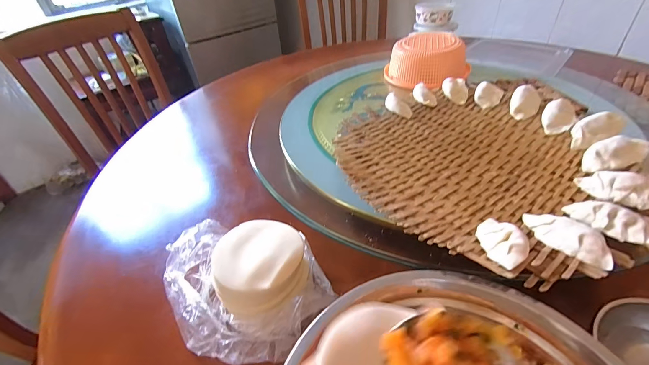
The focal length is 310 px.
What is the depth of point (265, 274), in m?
0.286
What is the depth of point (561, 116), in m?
0.439
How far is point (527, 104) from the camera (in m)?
0.475
